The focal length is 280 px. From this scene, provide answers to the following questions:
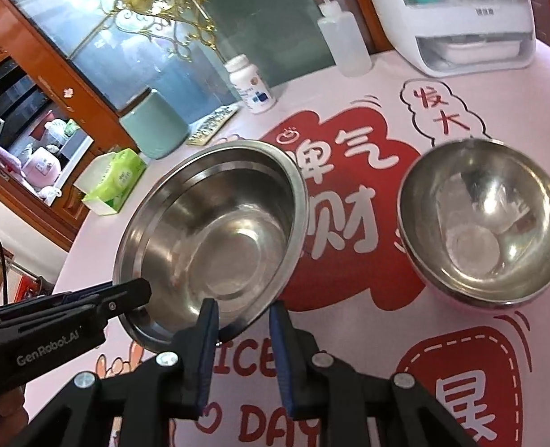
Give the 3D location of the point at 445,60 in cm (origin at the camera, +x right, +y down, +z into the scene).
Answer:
(25.0, -23.1, 28.2)

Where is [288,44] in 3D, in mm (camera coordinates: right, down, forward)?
(37, -355, 459)

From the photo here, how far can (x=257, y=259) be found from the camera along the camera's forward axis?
7.24 inches

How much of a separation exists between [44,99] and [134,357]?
2239 millimetres

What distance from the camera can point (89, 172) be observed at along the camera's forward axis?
0.459 metres

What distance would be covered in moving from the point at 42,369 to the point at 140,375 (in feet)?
0.165

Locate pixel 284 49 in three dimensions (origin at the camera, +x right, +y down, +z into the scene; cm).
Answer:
(2.9, -34.7, 46.8)

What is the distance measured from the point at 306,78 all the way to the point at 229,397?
0.498m

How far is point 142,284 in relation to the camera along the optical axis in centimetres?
16.0

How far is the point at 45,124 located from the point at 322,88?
1595 mm

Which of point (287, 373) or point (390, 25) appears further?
point (390, 25)

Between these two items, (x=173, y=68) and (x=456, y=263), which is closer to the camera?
(x=456, y=263)

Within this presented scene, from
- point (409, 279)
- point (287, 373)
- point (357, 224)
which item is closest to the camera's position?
point (287, 373)

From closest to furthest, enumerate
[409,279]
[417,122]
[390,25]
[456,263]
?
[456,263] < [409,279] < [417,122] < [390,25]

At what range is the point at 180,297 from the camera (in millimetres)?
186

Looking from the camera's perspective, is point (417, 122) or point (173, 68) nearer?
point (417, 122)

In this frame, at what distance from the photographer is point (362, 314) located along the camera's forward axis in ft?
0.622

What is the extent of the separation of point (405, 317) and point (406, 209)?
0.257 feet

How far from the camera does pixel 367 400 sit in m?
0.064

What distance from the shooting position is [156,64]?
0.485 metres

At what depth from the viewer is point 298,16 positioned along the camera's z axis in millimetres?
414

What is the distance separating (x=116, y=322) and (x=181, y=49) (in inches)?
20.65

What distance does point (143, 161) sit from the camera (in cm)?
53.1
